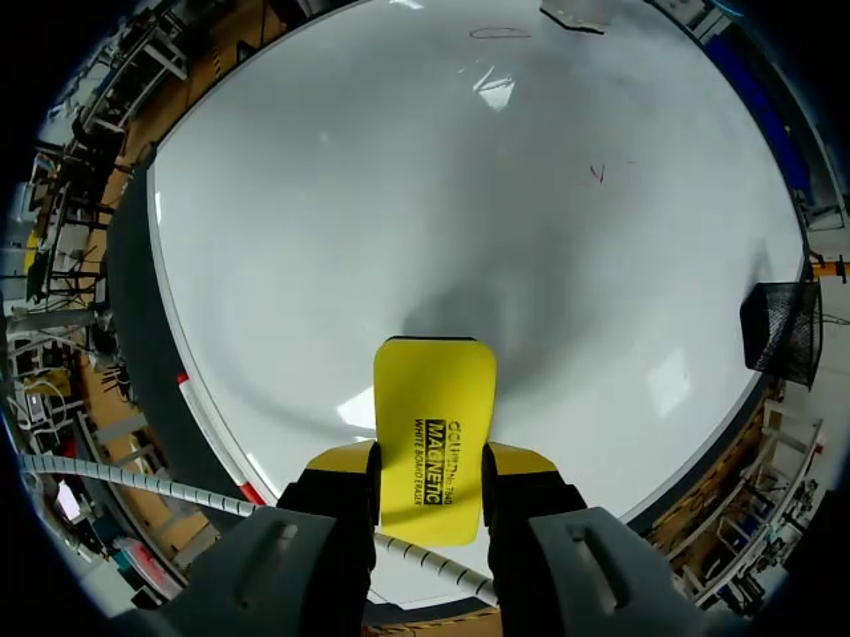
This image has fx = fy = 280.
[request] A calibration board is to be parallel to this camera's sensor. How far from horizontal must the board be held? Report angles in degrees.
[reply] 5 degrees.
